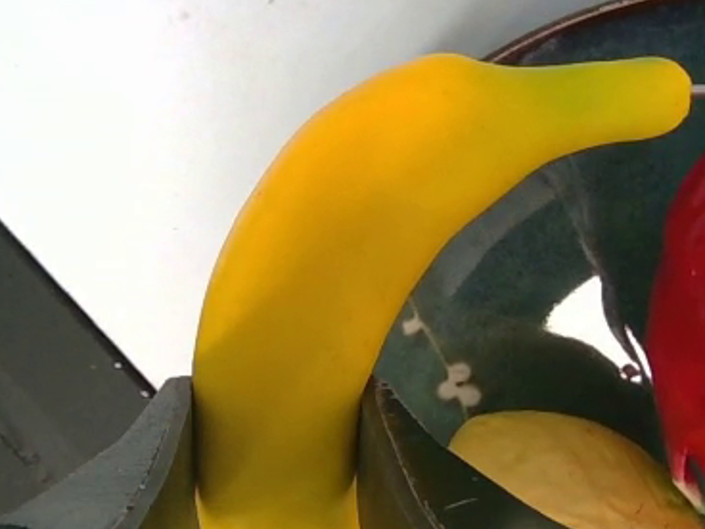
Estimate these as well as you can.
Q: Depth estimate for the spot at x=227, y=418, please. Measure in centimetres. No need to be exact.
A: 13 cm.
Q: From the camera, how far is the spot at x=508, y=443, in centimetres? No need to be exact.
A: 19 cm.
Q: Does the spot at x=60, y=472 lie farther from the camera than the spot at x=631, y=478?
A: Yes.
